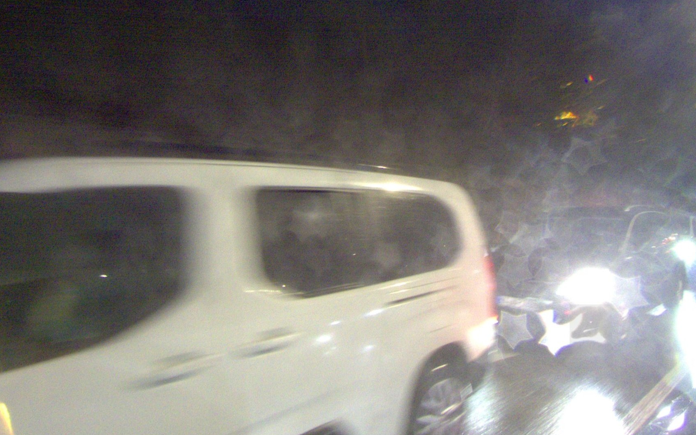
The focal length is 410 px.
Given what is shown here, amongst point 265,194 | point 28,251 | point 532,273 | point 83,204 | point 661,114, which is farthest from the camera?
point 661,114

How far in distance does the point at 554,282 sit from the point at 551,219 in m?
2.54

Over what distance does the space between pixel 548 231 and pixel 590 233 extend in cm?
102

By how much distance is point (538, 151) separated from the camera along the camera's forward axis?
21319 mm

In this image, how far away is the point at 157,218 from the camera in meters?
1.52

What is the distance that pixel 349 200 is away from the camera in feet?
6.92

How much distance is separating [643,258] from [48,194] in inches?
247

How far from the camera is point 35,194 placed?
124cm

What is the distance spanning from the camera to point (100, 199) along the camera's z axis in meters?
1.36

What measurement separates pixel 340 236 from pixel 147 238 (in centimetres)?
93

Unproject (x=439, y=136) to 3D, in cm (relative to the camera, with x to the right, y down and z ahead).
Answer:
(346, -295, 1549)

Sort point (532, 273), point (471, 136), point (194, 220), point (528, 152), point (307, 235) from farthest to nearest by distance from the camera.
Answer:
point (528, 152) > point (471, 136) > point (532, 273) > point (307, 235) > point (194, 220)

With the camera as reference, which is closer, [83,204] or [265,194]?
[83,204]

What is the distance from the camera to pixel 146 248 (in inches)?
62.4

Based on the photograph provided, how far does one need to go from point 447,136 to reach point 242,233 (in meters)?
17.4

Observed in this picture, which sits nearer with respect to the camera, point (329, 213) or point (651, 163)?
point (329, 213)

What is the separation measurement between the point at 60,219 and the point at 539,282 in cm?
499

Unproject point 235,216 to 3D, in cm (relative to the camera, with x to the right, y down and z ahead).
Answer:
(-44, 0, 156)

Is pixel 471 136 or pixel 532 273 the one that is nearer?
pixel 532 273

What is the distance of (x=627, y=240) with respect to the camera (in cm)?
627

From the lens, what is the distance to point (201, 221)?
155 centimetres

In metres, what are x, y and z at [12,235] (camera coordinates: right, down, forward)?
(-1.00, 0.05, 1.18)

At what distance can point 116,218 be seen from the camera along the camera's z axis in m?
1.36
